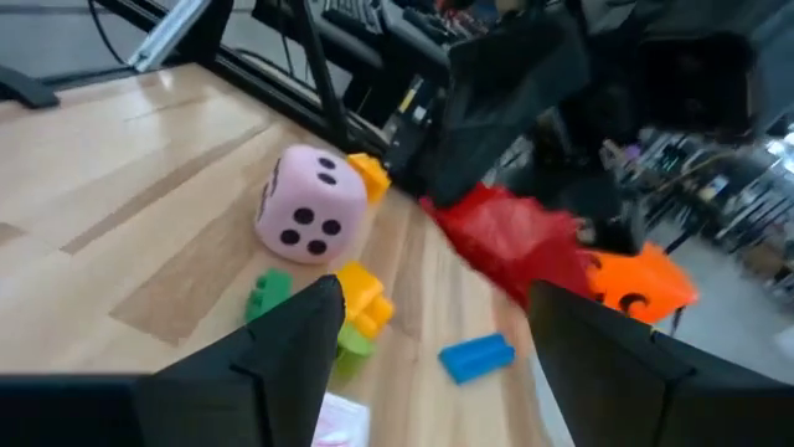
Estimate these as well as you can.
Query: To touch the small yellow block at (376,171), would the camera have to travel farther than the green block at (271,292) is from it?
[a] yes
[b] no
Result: a
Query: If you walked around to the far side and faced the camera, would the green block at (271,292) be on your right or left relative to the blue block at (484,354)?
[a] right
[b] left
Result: a
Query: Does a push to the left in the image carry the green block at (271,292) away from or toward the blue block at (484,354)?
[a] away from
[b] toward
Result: a
